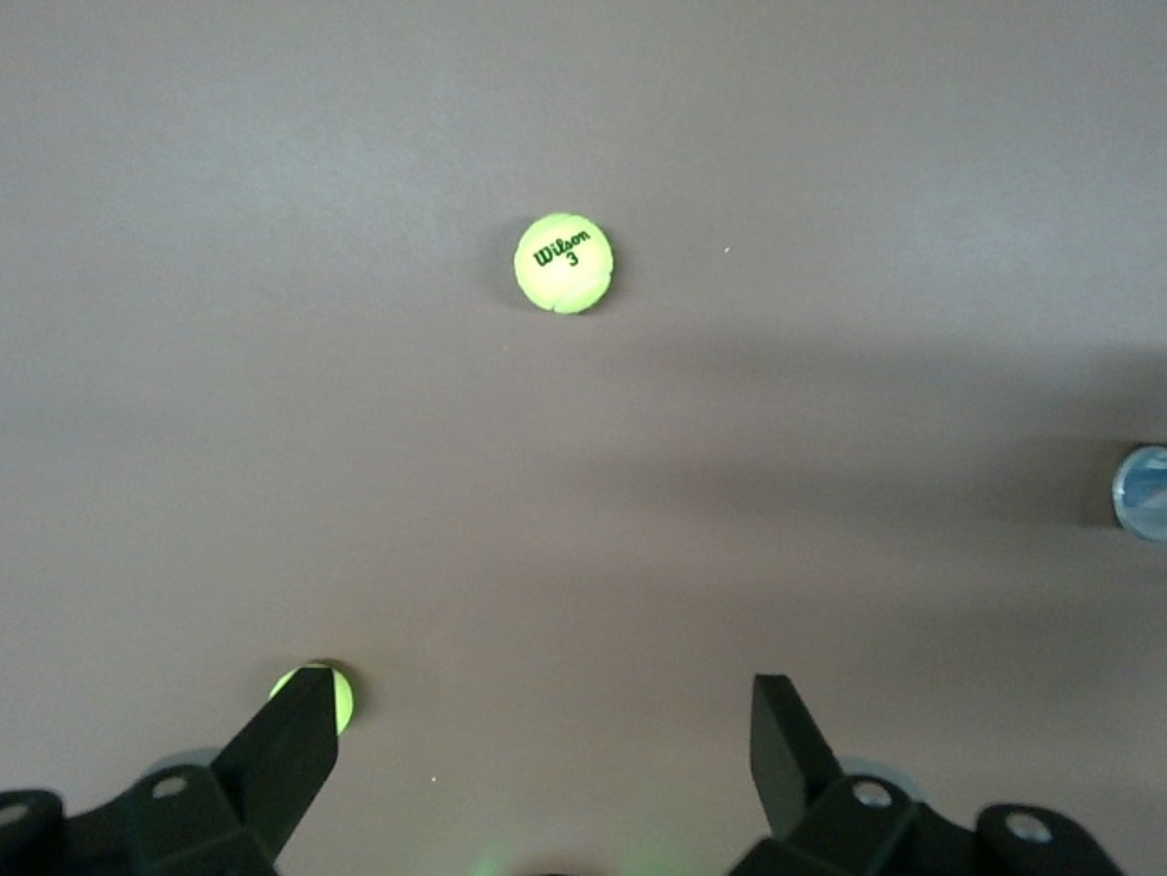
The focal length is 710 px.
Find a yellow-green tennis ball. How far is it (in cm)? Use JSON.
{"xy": [566, 250], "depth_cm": 47.4}
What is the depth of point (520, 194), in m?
0.523
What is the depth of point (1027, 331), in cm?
55.0
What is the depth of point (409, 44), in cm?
49.7
